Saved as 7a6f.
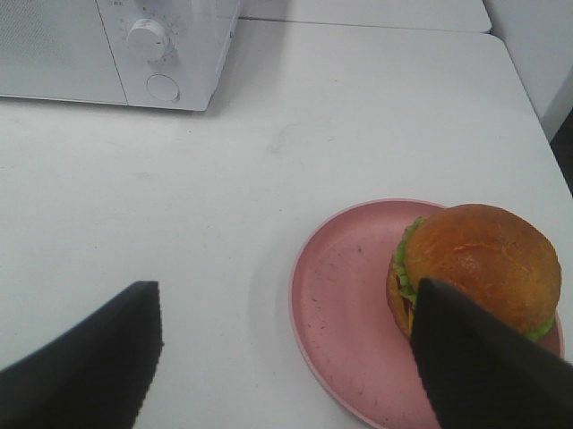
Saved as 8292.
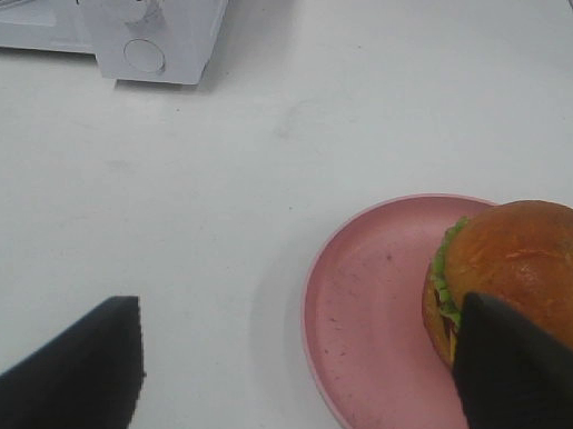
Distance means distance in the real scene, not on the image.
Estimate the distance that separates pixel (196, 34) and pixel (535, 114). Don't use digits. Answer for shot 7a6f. Forty-three centimetres
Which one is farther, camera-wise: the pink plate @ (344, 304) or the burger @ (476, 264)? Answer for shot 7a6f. The pink plate
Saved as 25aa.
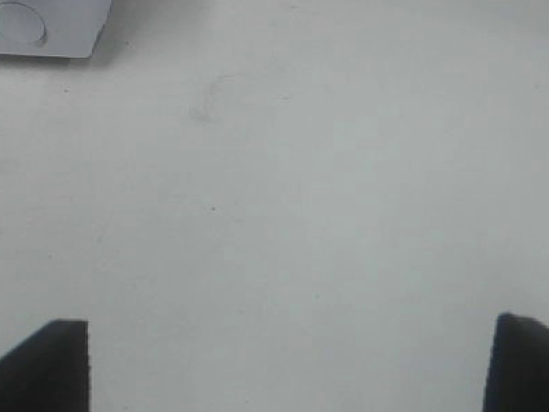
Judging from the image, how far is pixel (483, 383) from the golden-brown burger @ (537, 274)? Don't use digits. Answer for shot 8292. Twenty-two centimetres
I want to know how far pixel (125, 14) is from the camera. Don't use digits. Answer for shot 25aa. Fifty-eight centimetres
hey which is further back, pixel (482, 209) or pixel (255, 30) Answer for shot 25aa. Pixel (255, 30)
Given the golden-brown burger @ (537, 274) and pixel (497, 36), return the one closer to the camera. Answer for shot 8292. The golden-brown burger @ (537, 274)
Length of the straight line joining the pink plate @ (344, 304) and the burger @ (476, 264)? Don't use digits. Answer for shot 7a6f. Twelve centimetres
